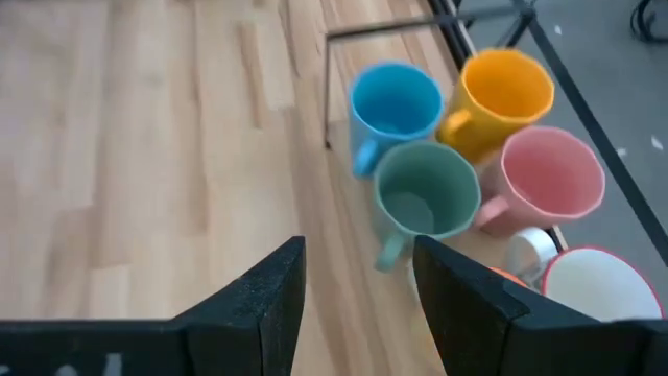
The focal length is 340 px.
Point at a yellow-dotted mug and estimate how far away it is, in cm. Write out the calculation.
Location: (502, 99)
Opposite edges: (463, 67), (512, 132)
Size in pixels = sqrt((512 - 463)^2 + (132 - 67)^2) = 81 px
Real size: about 8.0 cm
Depth = focal length * real size / size in pixels = 340 * 8.0 / 81 = 33.6 cm
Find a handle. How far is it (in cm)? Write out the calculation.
Location: (395, 241)
Opposite edges: (381, 270), (399, 234)
Size in pixels = sqrt((399 - 381)^2 + (270 - 234)^2) = 40 px
Real size: about 3.4 cm
Depth = focal length * real size / size in pixels = 340 * 3.4 / 40 = 28.9 cm
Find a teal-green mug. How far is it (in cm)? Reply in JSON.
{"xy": [425, 179], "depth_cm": 32.5}
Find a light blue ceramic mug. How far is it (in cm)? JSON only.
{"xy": [398, 100], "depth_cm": 35.2}
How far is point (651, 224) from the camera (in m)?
1.334
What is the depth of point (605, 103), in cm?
156.2
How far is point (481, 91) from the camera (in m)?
0.362
